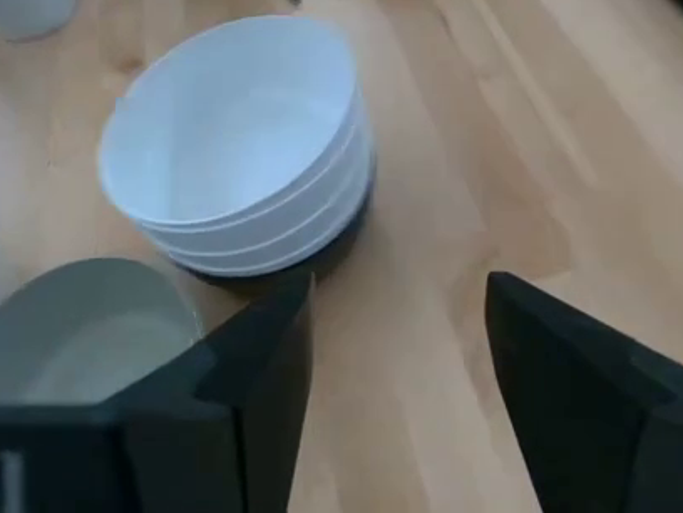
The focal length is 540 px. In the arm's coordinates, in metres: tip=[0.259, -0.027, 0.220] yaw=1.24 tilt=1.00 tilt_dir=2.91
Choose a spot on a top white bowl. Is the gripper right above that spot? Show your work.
Top white bowl: at (228, 119)
Where the gripper would land: (445, 496)
Gap right in the picture ≈ -0.124 m
Gap up in the picture ≈ 0.220 m
Picture right, in the arm's axes = (cos(yaw), sin(yaw)) = (cos(1.24), sin(1.24)) = (0.325, 0.946)
Picture up, in the arm's axes = (-sin(yaw), cos(yaw)) = (-0.946, 0.325)
Move = gap right · picture right + gap up · picture up = -0.124 · (0.325, 0.946) + 0.220 · (-0.946, 0.325) = (-0.248, -0.046) m
Goal = tip + move = (0.259, -0.027) + (-0.248, -0.046) = (0.011, -0.073) m
Distance to move = √((-0.248)² + (-0.046)²) = 0.252 m
Lined up (within 0.02 m)? 0.252 ≥ 0.02, so no
